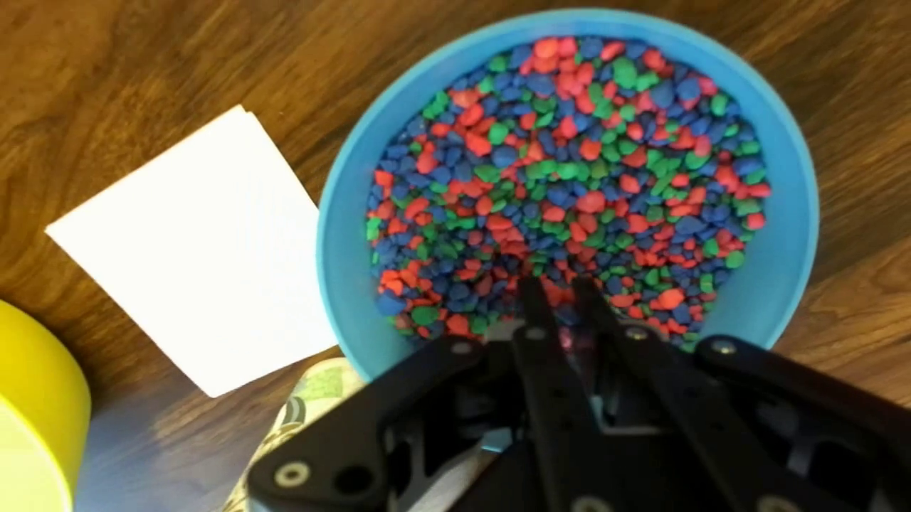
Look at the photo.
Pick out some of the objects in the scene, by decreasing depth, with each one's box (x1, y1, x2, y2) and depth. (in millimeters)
1. patterned cloth: [223, 358, 479, 512]; 263 mm
2. white paper napkin: [46, 106, 336, 397]; 253 mm
3. yellow cup: [0, 301, 90, 512]; 241 mm
4. blue bowl: [317, 9, 818, 380]; 200 mm
5. colorful gravel: [367, 36, 771, 348]; 197 mm

